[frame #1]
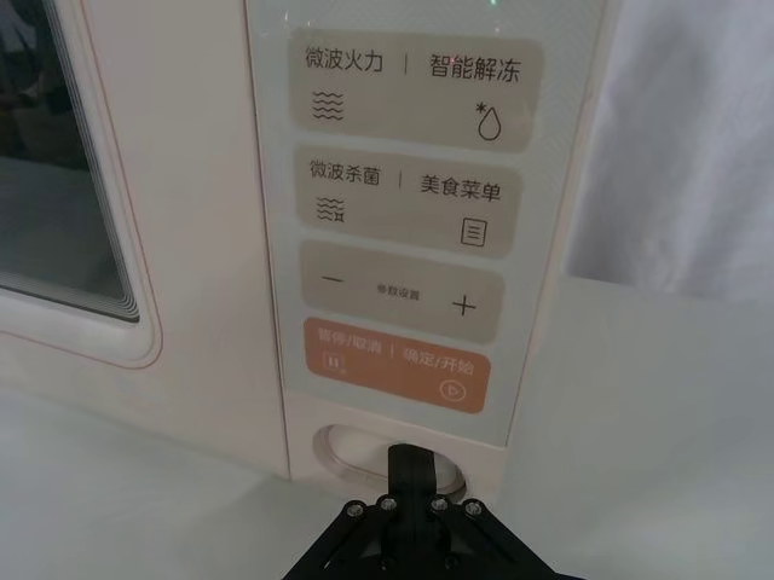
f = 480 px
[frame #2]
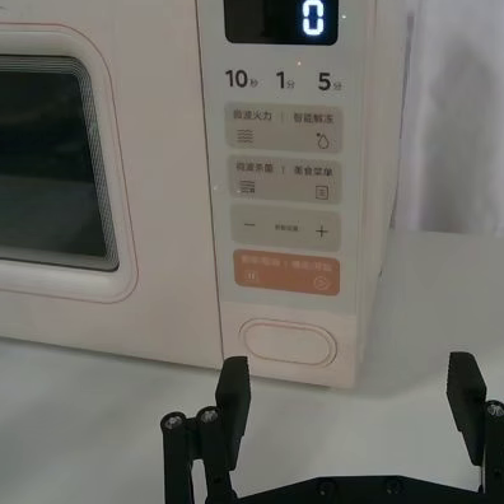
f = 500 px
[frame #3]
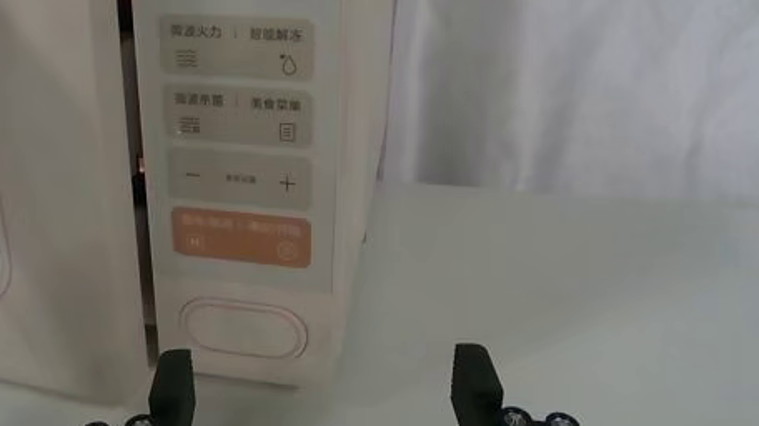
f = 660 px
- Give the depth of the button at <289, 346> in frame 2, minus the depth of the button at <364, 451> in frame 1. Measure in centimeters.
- 11.8 centimetres
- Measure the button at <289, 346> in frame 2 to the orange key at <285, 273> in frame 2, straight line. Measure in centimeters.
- approximately 4.9 centimetres
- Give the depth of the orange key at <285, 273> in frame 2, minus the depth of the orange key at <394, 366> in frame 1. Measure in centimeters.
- 12.4 centimetres
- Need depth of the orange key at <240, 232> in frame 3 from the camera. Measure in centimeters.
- approximately 27.1 centimetres
